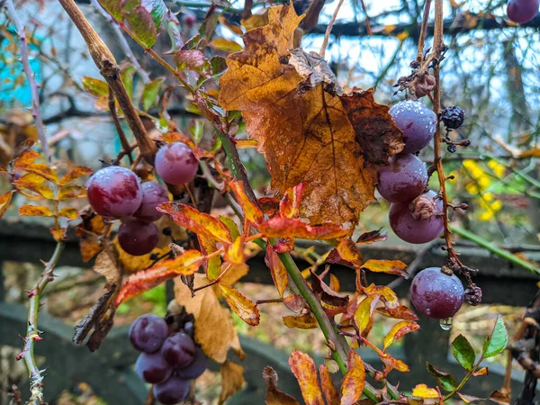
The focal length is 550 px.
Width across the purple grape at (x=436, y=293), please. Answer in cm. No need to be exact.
2 cm

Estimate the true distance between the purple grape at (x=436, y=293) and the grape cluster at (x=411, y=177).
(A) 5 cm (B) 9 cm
A

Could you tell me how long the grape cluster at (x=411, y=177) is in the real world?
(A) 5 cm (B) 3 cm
A

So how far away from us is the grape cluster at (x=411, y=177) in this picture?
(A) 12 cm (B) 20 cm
B

